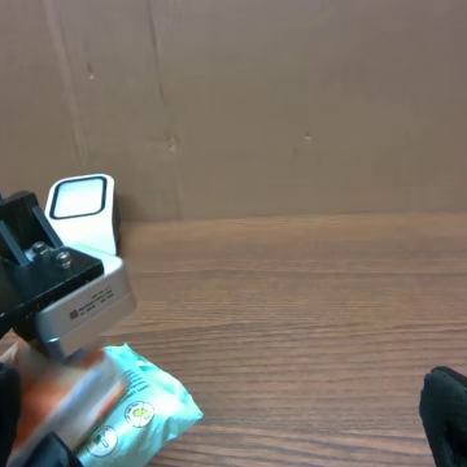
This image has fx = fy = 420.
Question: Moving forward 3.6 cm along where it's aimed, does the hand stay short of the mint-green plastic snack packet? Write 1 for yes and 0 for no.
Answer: 1

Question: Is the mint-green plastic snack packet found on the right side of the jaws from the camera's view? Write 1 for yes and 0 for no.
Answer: 0

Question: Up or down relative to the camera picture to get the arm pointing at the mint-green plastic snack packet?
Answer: Down.

